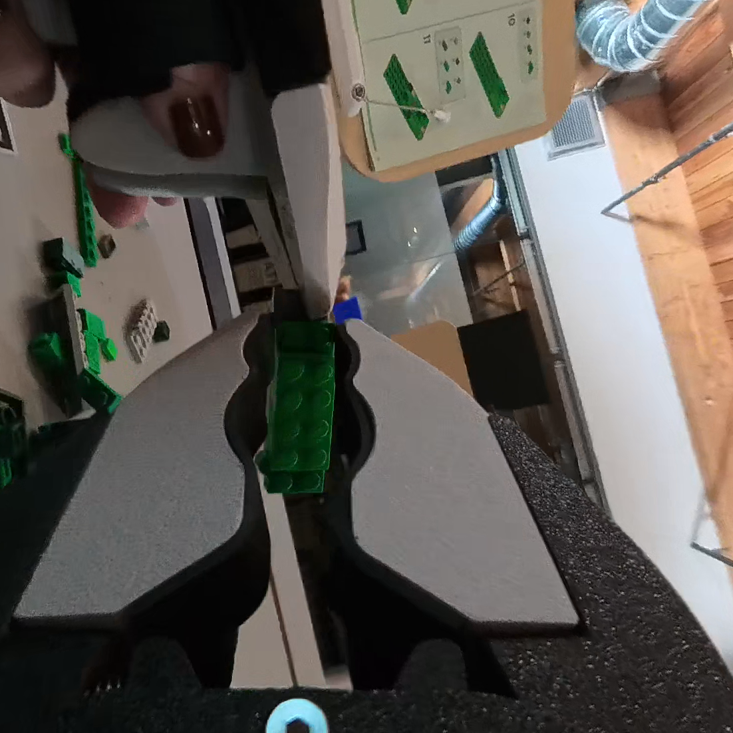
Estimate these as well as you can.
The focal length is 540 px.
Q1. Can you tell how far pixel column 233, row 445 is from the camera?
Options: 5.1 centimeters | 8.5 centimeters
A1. 8.5 centimeters

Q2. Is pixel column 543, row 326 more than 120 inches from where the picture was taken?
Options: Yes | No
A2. Yes

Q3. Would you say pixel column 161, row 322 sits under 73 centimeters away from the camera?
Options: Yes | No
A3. Yes

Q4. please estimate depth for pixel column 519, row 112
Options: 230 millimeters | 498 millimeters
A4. 498 millimeters

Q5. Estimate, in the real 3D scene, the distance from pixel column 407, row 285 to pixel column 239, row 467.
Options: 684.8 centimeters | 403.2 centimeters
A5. 403.2 centimeters

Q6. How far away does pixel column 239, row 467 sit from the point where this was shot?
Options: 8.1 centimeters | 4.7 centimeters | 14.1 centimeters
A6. 8.1 centimeters

